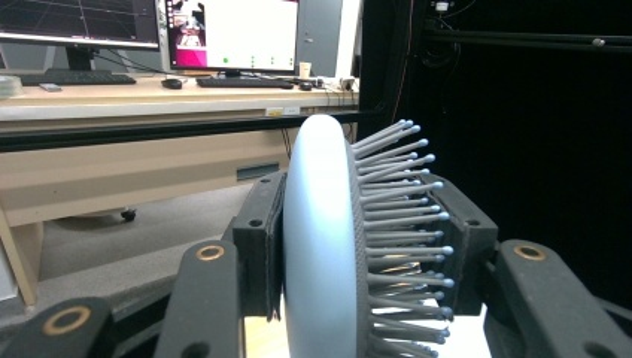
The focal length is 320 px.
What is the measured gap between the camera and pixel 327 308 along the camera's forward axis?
0.231 ft

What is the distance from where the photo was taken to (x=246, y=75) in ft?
5.33

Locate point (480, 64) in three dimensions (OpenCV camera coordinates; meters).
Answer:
(0.604, -0.421, 1.184)

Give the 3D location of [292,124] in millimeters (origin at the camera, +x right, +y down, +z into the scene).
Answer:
(-83, -190, 1127)

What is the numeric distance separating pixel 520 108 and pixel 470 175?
32.3 centimetres

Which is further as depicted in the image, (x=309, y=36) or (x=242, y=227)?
(x=309, y=36)

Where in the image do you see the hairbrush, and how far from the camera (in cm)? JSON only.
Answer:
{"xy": [322, 246], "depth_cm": 7.2}

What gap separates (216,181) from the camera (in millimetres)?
1411

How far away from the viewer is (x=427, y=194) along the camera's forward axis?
98mm

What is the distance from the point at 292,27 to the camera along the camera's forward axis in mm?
1625

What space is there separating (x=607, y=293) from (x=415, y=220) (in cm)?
126.6

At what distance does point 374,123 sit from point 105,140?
0.96m

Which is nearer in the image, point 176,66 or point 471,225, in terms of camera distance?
point 471,225

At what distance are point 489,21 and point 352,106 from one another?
2.201 feet

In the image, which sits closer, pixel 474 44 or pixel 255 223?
pixel 255 223

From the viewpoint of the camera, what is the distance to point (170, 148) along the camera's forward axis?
1.24m

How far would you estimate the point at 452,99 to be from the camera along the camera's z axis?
1.32 m

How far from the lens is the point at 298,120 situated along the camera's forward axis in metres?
1.14
